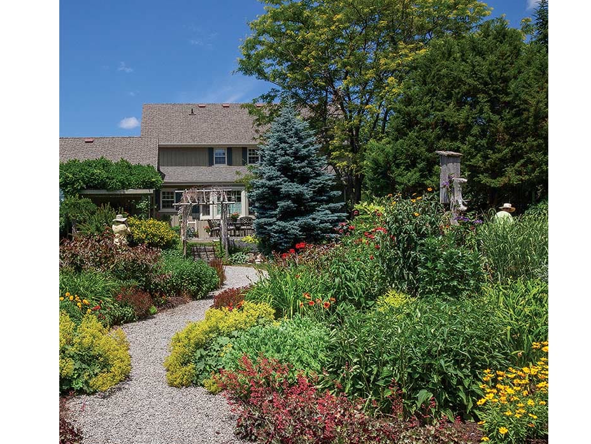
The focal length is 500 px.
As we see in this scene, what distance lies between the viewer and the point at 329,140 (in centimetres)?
1952

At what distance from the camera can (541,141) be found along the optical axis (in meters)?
13.3

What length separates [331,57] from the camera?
18.6m

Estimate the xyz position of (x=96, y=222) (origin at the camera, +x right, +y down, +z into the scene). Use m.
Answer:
(-6.25, 0.03, 15.92)

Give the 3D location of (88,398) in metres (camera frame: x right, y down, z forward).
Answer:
(-2.06, 1.75, 5.04)

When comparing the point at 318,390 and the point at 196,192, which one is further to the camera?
the point at 196,192

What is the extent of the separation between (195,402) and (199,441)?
877 millimetres

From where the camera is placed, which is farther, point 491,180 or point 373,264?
point 491,180

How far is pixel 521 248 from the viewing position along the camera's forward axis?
6622 mm

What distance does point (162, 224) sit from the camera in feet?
57.7

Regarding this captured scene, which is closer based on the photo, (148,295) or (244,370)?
(244,370)

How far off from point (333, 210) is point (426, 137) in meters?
4.30

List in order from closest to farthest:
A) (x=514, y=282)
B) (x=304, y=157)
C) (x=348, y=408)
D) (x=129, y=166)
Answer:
(x=348, y=408) → (x=514, y=282) → (x=304, y=157) → (x=129, y=166)

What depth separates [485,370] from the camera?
4119 millimetres

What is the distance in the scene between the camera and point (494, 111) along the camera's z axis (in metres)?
14.3

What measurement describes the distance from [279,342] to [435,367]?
5.42ft

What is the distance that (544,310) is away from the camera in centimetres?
478

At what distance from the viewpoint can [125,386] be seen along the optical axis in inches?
212

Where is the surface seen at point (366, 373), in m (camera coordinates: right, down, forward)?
(0.58, 1.24, 4.13)

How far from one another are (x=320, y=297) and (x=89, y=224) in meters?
12.1

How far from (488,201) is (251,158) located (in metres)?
15.1

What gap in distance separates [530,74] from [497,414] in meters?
12.2

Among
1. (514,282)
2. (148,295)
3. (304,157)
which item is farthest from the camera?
(304,157)
